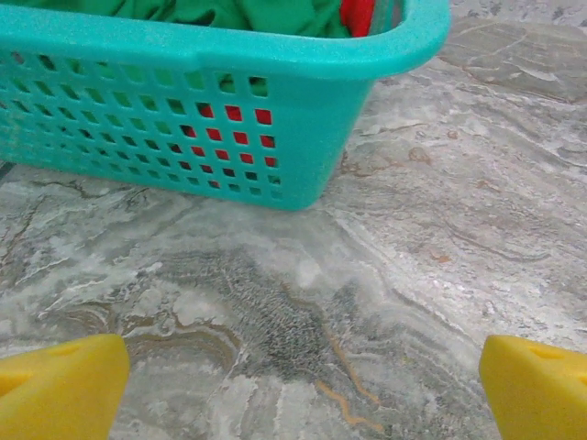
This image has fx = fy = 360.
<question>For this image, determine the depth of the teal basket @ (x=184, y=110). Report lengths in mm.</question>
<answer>130 mm</answer>
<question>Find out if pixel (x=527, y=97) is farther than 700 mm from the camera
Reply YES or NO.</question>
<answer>NO</answer>
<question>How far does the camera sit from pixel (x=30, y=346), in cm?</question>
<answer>14.6 cm</answer>
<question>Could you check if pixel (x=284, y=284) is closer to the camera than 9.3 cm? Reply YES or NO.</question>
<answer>NO</answer>
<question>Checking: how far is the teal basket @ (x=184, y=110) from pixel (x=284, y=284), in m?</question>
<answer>0.085 m</answer>
